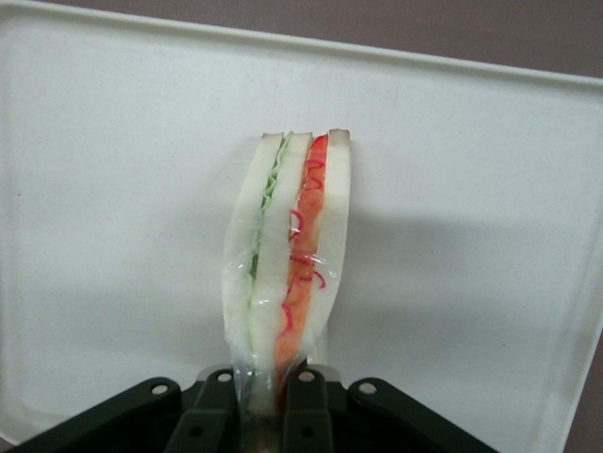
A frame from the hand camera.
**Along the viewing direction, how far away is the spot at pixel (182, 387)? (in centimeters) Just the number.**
24

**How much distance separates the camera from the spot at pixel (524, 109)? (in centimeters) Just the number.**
20

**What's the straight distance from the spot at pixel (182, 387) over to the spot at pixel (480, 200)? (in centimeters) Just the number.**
22

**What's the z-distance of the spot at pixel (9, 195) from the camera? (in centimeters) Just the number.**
21

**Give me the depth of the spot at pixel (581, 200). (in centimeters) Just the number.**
22

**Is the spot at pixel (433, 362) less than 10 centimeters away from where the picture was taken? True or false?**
false

